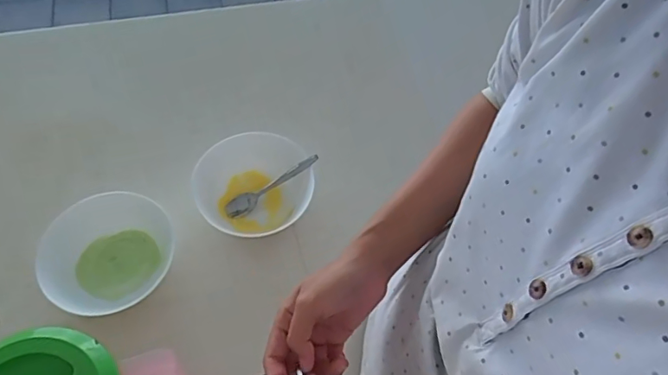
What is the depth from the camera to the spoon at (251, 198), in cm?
64.9
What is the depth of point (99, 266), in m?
0.56
